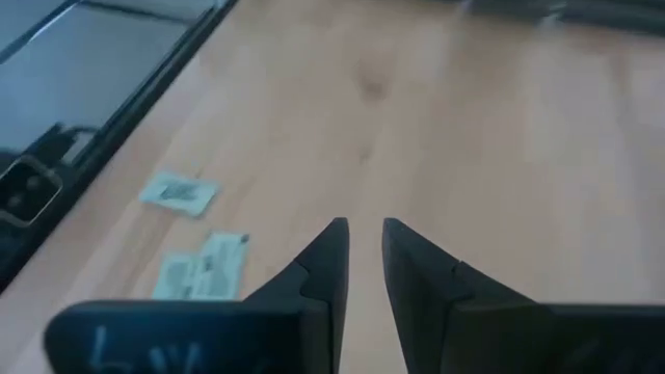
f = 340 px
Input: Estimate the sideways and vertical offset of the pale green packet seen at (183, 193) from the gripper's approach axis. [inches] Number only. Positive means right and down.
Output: -5.6, 2.1
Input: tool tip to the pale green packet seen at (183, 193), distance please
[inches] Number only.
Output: 9.2
